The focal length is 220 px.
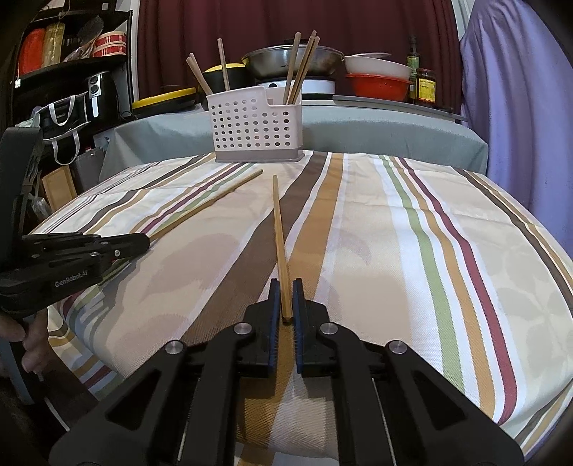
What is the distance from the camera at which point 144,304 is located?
0.126 metres

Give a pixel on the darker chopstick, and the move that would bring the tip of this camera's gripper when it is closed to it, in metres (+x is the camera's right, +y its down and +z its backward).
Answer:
(279,233), offset (-0.007, -0.035, -0.052)

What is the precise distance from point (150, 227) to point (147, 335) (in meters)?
0.146

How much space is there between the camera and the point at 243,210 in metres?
0.233

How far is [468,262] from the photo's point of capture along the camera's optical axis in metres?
0.137

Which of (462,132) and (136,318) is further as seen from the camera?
(462,132)

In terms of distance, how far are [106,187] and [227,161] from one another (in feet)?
1.101

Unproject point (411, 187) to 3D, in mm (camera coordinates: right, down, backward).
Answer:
(178, -62, -275)

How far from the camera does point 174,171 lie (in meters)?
0.418

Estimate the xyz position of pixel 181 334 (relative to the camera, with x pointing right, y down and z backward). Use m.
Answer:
(-0.062, 0.060, -0.108)

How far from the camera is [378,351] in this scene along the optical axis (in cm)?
6.1

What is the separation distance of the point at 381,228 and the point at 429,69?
3.004ft

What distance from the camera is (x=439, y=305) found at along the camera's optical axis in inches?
4.38

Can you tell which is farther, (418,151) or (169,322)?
(418,151)

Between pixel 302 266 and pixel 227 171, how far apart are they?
10.89 inches

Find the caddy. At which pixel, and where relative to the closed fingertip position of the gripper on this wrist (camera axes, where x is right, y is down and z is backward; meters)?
[256, 125], offset (-0.057, -0.231, -0.244)

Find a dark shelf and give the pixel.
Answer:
[72, 65]

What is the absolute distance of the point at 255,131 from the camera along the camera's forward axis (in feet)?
1.252

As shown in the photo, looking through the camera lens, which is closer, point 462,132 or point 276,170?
point 276,170

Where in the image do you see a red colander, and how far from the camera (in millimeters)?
[380, 86], 492 millimeters

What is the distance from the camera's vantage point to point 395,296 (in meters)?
0.124
